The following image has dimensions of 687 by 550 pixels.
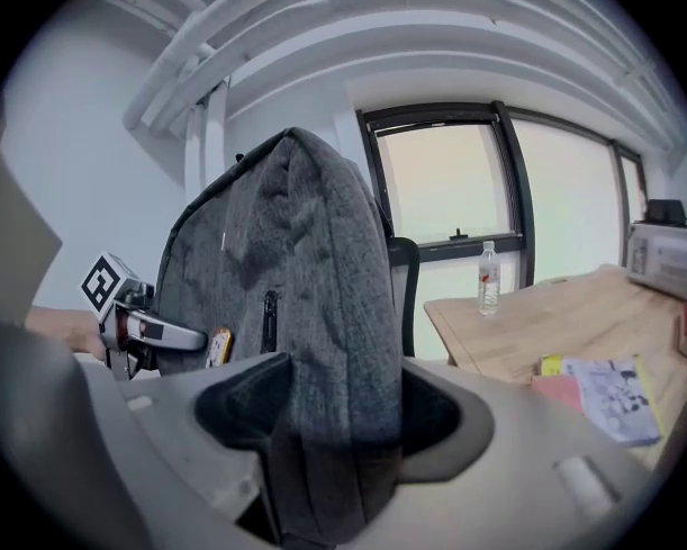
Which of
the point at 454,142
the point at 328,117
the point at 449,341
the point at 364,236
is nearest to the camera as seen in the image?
the point at 364,236

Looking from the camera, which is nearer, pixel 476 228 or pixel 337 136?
pixel 337 136

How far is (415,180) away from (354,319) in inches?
41.57

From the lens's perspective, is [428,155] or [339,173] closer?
[339,173]

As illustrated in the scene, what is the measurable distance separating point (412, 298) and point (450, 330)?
0.180 meters

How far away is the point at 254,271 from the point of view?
13.2 centimetres

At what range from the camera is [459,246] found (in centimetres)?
85.6

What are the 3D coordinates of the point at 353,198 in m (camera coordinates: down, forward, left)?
(-0.046, 0.096, -0.006)

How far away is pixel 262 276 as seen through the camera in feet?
0.425

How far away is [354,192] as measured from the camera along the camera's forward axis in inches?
3.83

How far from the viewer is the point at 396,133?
0.796 metres

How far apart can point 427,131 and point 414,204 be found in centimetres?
47.0

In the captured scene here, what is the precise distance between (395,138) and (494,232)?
0.827m

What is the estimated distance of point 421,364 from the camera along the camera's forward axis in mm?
81

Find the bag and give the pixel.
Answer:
(282, 267)

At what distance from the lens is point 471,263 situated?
877 millimetres

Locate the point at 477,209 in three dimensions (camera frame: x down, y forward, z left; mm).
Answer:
(-389, 831, -804)

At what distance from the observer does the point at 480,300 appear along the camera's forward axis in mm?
471
